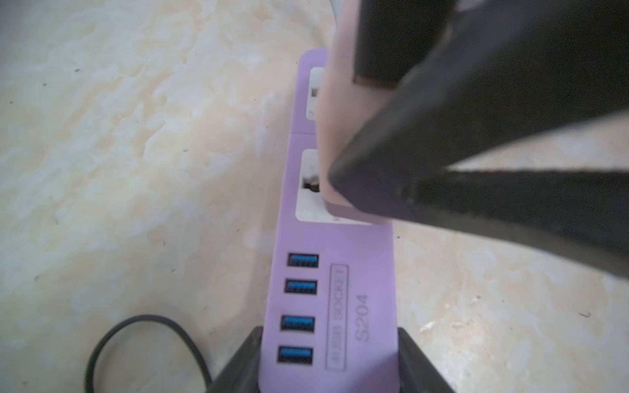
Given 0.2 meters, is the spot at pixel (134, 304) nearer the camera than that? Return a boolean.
true
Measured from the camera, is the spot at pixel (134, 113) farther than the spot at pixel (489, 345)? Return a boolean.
true
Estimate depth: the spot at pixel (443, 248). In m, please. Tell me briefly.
About 0.115 meters from the camera.
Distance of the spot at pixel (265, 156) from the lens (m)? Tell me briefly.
It's roughly 0.134 meters from the lens.
